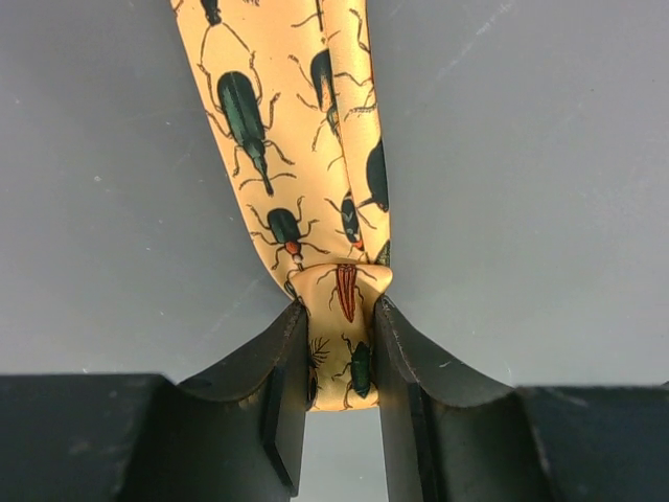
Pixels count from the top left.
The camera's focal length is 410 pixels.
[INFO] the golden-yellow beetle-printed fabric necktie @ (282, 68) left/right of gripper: left
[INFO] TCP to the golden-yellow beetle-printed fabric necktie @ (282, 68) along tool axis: 2.0 cm
